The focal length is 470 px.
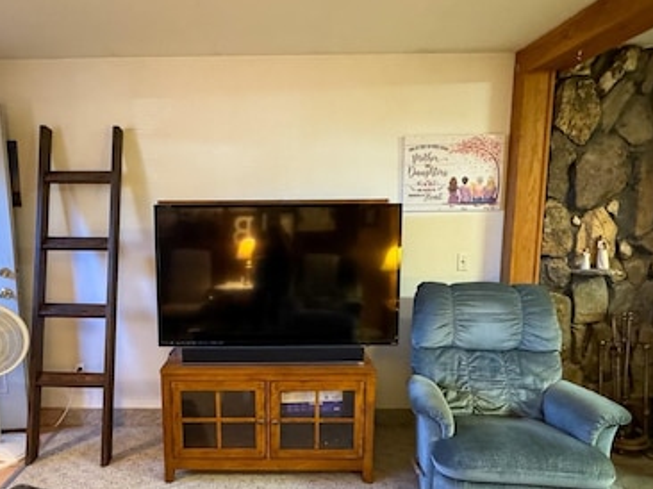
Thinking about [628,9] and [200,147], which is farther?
[200,147]

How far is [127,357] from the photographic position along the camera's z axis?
288 cm

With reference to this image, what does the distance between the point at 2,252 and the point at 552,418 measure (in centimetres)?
312

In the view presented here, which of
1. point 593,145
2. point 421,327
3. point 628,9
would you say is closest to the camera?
point 628,9

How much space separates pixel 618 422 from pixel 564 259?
123cm

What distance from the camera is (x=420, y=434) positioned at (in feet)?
7.45

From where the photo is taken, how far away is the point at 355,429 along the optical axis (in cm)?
242

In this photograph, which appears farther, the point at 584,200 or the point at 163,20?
the point at 584,200

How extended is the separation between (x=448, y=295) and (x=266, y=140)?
1.38 m

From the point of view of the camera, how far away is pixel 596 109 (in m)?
3.09

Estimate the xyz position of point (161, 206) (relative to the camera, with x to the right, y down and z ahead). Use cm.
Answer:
(-88, -19, 243)

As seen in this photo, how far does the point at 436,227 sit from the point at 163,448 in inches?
81.6

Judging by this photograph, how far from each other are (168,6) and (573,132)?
2.39 m

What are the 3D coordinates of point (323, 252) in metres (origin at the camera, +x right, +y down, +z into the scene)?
(-0.03, 0.05, 2.54)

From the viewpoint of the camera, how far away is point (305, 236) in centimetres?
252

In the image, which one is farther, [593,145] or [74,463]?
[593,145]

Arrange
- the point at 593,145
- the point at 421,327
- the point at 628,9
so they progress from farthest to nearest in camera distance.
the point at 593,145, the point at 421,327, the point at 628,9

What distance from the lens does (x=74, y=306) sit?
256 cm

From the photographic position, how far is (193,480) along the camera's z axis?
7.70 ft

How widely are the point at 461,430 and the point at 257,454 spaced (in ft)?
3.33

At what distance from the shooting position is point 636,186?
319 cm

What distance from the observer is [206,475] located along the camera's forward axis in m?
2.40

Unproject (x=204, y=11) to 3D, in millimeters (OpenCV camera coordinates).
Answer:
(-568, -1041, 2183)
